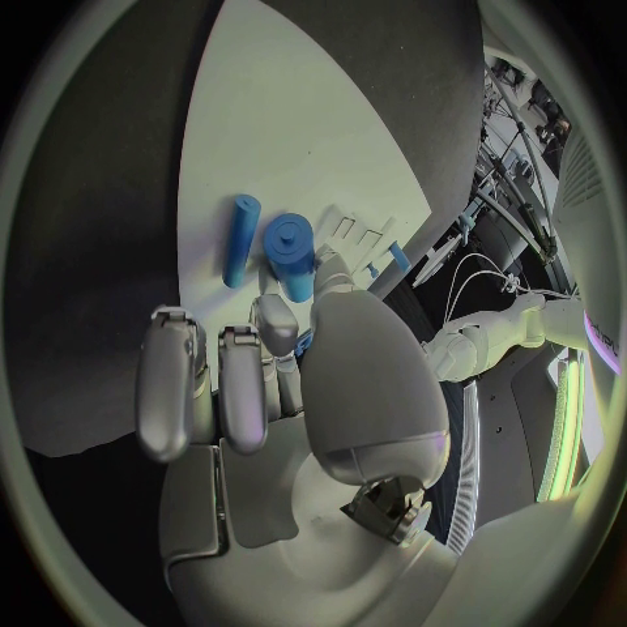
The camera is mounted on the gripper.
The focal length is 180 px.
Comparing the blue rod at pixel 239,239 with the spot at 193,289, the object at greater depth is the spot at 193,289.
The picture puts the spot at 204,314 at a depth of 13 centimetres.
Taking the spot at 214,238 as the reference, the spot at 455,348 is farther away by 18 centimetres.
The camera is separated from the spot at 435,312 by 224 centimetres.
